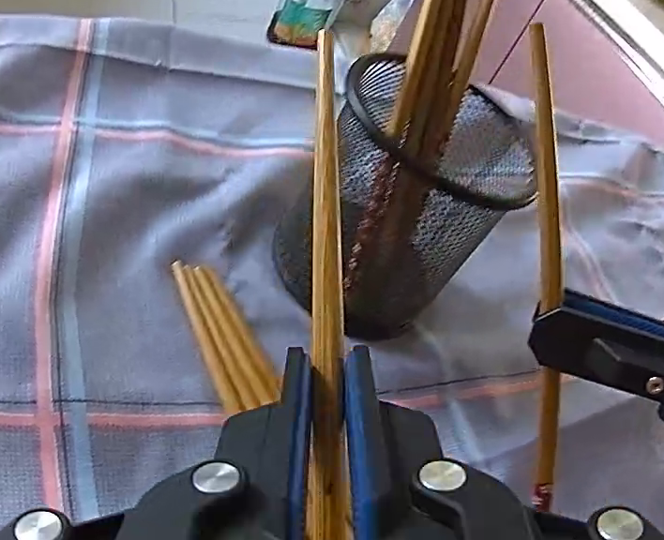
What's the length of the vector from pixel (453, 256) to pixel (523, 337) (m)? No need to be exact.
They're about 0.10 m apart.

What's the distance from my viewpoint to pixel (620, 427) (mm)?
It's 288 mm away.

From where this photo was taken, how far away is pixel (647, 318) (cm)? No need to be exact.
Its depth is about 16 cm.

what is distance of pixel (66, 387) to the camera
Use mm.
Depth: 187 mm.

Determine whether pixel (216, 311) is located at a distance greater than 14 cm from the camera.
Yes

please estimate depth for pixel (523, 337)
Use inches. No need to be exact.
Depth: 12 in.

